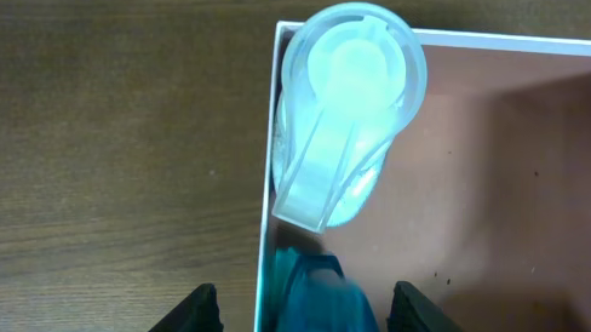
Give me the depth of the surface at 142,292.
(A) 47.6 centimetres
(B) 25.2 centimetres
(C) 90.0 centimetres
B
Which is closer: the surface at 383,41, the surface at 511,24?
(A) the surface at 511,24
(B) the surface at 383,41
B
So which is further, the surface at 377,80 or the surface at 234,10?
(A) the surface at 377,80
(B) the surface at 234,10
B
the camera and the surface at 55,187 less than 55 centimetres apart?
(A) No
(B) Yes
B
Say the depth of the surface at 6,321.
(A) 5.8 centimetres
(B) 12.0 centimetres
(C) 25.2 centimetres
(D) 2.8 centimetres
C
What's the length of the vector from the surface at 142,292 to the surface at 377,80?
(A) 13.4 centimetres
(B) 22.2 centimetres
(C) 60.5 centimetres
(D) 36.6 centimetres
B
